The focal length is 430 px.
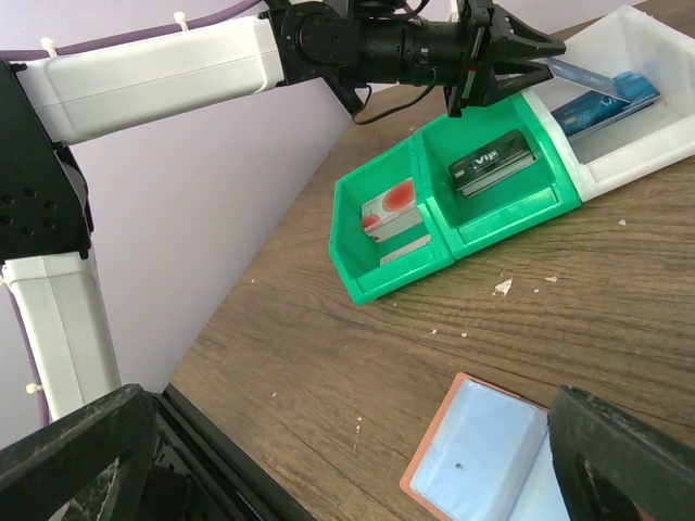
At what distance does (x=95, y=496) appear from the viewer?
0.08 m

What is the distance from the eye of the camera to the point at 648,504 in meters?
0.07

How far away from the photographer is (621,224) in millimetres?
359

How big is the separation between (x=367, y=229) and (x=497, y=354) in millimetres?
239

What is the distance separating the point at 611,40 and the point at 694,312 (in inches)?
11.77

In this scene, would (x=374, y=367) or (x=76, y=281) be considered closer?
(x=76, y=281)

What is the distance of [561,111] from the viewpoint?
0.47m

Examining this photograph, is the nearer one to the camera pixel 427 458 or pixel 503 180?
pixel 427 458

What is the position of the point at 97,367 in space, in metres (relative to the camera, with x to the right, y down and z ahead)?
(-0.207, 0.089, 0.350)

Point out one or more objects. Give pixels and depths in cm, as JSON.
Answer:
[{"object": "black card", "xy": [491, 163], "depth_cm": 48.1}, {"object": "red-and-grey card", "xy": [391, 212], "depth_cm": 52.5}]

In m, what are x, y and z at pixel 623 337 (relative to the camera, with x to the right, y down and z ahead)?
(0.201, 0.055, 0.303)

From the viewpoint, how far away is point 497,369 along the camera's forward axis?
348 millimetres

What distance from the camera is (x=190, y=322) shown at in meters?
0.77

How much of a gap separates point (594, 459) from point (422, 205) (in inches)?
13.79

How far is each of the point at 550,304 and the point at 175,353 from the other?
63.8 cm

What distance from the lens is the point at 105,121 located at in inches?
12.01

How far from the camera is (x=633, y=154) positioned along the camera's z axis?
1.127 ft

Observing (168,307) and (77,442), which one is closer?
(77,442)
